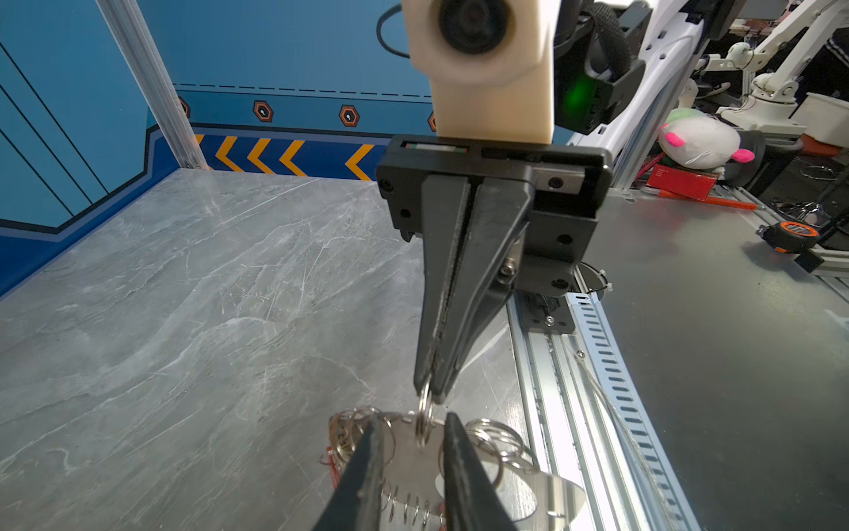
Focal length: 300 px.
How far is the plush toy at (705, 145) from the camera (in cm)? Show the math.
True span ~ 9.7 cm
Endpoints: (699, 116), (710, 169)
Apparent span = sqrt((710 - 699)**2 + (169 - 116)**2) = 54 px
Depth = focal length * true span / apparent span = 300 * 9.7 / 54 = 53.9 cm
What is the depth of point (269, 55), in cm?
59.6
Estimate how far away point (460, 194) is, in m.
0.122
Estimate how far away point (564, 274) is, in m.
0.147
